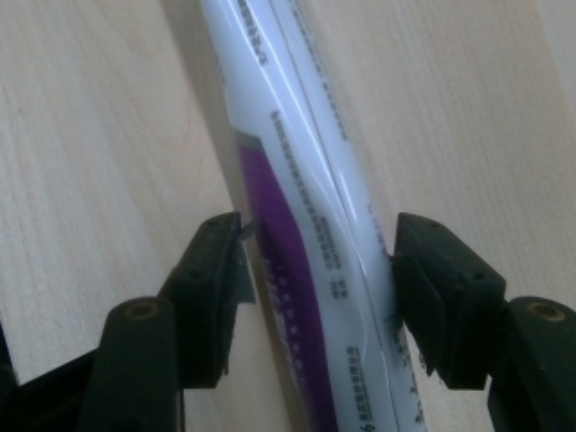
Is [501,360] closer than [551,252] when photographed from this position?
Yes

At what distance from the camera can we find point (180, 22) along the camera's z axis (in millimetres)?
119

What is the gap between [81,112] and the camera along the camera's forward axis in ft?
0.38

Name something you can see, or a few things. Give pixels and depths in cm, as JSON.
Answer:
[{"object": "toothpaste tube", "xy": [306, 224], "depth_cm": 9.2}]

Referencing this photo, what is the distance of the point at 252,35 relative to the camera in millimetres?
87

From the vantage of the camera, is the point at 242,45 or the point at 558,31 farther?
the point at 558,31

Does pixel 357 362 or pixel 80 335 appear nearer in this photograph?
pixel 357 362

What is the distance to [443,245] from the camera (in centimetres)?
8.0

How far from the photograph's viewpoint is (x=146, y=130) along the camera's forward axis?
118 mm

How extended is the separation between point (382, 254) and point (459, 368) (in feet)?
0.10

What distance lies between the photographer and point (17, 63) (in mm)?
115

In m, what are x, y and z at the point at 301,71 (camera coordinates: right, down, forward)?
(0.003, -0.033, 0.089)

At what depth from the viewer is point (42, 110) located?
0.12 m

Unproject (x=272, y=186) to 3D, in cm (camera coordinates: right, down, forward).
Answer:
(-0.4, -0.7, 9.5)

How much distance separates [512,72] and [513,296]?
7.3 centimetres

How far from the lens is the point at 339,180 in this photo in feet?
0.29

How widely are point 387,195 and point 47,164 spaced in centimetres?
10.4

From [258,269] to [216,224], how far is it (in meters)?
0.02
